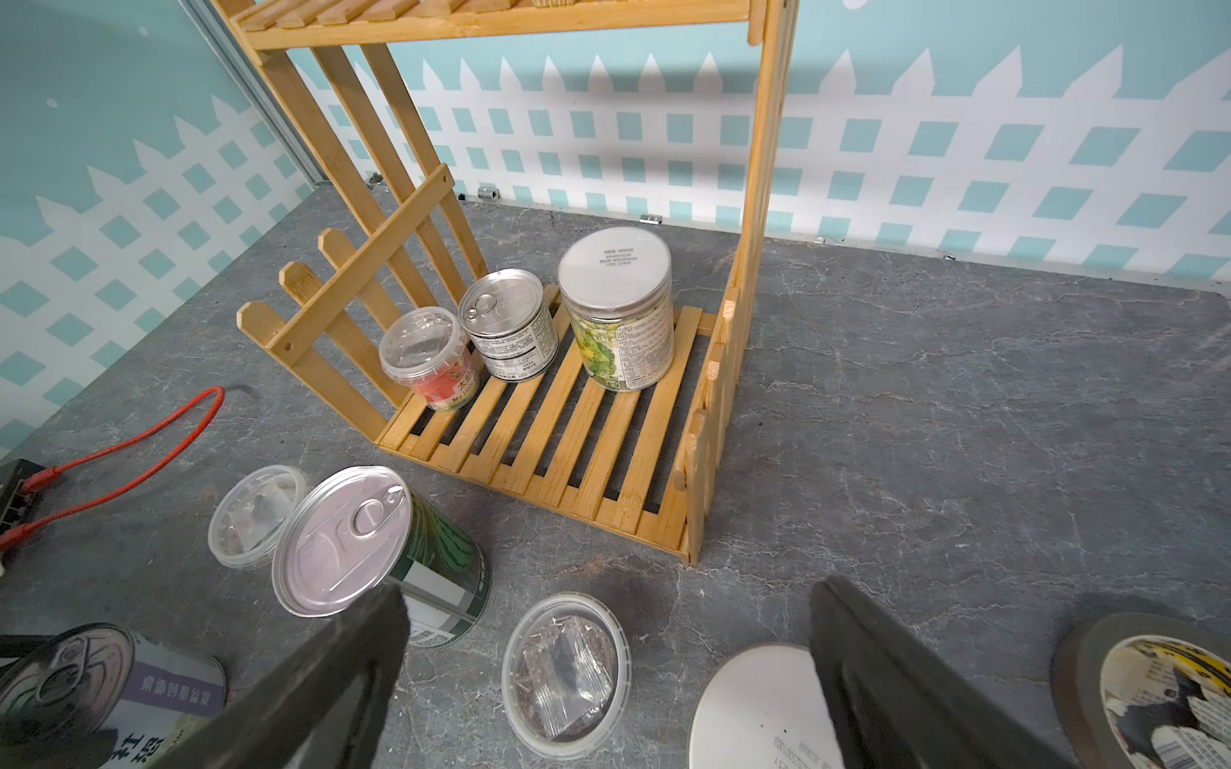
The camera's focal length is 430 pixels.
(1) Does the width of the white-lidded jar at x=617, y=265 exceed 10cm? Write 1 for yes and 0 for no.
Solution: 0
